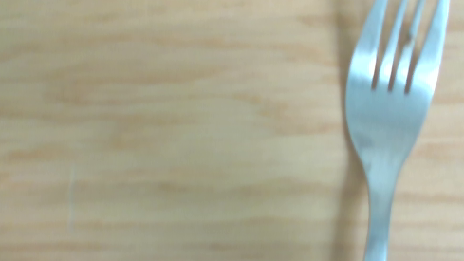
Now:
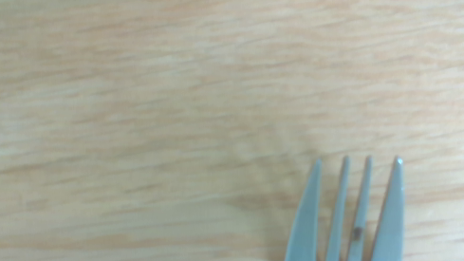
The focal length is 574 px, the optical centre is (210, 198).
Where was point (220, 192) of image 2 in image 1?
[295, 12]
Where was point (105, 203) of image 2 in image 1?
[208, 14]
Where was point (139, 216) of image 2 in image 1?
[232, 26]
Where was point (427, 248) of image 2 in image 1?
[447, 67]
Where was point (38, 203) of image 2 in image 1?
[159, 10]
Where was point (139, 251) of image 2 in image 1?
[230, 53]
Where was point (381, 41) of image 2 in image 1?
out of view
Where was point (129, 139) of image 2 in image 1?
out of view
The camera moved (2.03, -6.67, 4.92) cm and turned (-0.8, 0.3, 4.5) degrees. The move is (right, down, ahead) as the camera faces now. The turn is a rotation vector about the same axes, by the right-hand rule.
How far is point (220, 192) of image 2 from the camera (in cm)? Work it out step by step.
Match in image 1: (295, 12)
Lens distortion: small
With the camera's turn undone = (295, 12) rotated by (0.8, -0.3, -4.5) degrees = (277, -3)
Parallax in y = -3 - 192 = -195 px
Pixels from centre = -3 - 198 = -201 px
Depth = (focal length · move down - pixels from centre · move ahead) / parallax = (574 · (-6.67) - (-201) · 4.92) / (-195) = (-3828.58 - (-988.92)) / (-195) = -2839.66 / (-195) = 14.6 cm
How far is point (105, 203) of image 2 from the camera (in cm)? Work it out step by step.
Match in image 1: (208, 14)
Lens distortion: small
With the camera's turn undone = (208, 14) rotated by (0.8, -0.3, -4.5) degrees = (190, 6)
Parallax in y = 6 - 203 = -197 px
Pixels from centre = 6 - 198 = -192 px
Depth = (focal length · move down - pixels from centre · move ahead) / parallax = (574 · (-6.67) - (-192) · 4.92) / (-197) = (-3828.58 - (-944.64)) / (-197) = -2883.94 / (-197) = 14.6 cm
